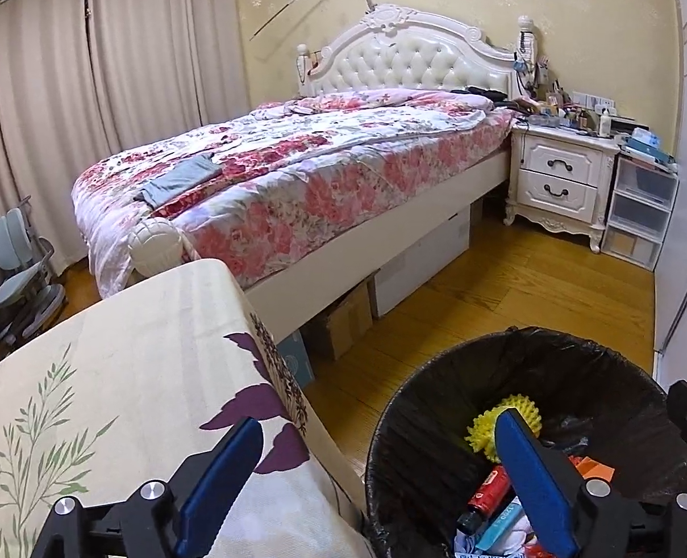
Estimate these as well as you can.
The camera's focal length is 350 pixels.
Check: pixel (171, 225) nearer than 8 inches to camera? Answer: No.
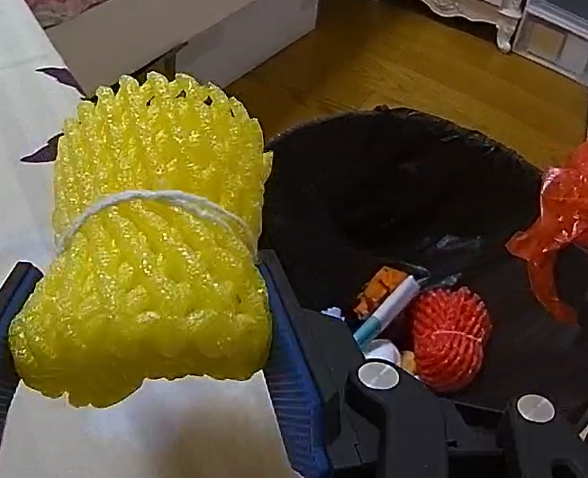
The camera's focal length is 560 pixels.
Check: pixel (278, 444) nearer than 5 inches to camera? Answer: No.
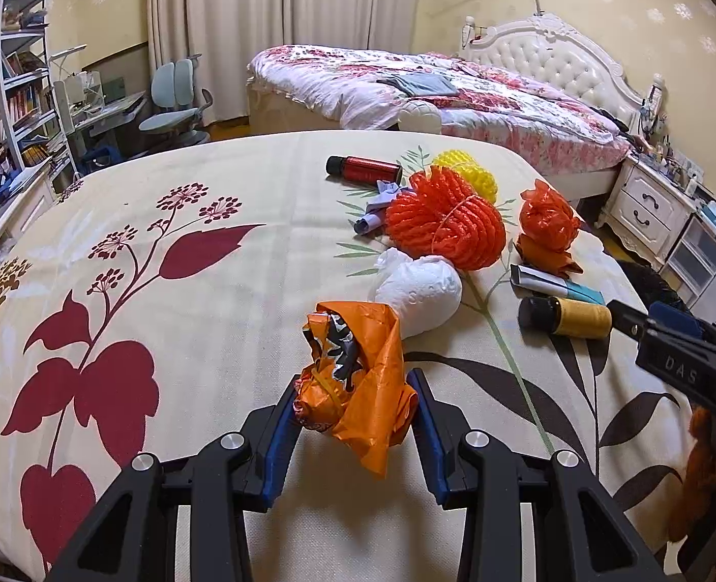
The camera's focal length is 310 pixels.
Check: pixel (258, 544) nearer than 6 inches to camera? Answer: Yes.
